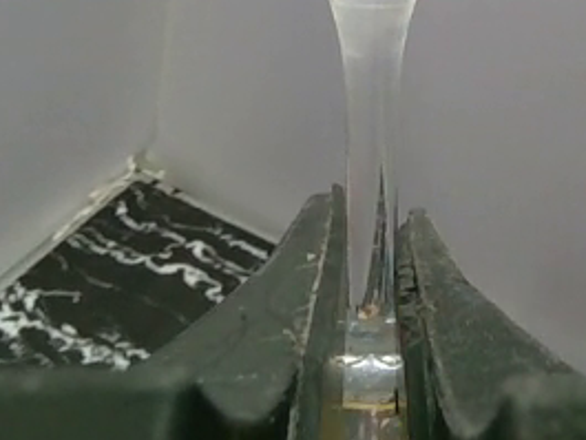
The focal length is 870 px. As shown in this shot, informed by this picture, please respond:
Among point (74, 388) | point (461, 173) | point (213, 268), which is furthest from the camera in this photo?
point (213, 268)

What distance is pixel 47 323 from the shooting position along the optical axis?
0.88m

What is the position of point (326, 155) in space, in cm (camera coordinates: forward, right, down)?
(97.6, 3.9, -7.3)

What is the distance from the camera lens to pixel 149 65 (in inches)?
40.04

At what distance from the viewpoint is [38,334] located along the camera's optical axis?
0.86m

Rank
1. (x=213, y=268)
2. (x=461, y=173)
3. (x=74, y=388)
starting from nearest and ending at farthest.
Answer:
(x=74, y=388), (x=461, y=173), (x=213, y=268)

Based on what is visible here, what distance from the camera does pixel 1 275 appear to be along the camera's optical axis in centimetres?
91.0

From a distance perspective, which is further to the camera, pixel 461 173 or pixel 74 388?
pixel 461 173

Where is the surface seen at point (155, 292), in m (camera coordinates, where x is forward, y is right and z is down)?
(0.927, -0.139, 0.072)

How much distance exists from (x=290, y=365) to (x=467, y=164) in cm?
83.1

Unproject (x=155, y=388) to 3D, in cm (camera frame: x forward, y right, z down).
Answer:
(3.8, -0.6, 0.7)

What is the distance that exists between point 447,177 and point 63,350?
41.5 centimetres

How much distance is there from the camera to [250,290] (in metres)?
0.11

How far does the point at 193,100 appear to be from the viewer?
1035mm

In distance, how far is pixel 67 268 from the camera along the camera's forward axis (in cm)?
93.3

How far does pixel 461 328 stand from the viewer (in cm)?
9.2

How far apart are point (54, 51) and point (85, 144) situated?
0.15 meters

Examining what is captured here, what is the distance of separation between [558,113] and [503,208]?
0.433 feet

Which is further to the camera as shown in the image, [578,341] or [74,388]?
[578,341]

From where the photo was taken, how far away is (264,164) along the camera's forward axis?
1.03 meters

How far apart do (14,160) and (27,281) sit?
126mm

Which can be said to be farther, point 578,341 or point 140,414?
point 578,341

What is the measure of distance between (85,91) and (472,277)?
18.27 inches
